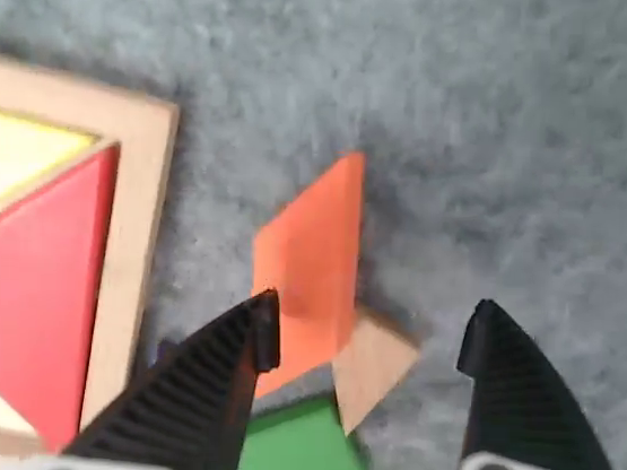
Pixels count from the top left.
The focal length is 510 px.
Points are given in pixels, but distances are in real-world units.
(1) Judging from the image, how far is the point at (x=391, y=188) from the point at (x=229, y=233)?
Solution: 4.3 cm
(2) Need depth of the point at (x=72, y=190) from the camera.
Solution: 11.6 cm
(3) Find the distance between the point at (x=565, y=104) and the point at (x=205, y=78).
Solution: 8.3 cm
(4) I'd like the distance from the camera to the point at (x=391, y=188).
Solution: 12.7 cm
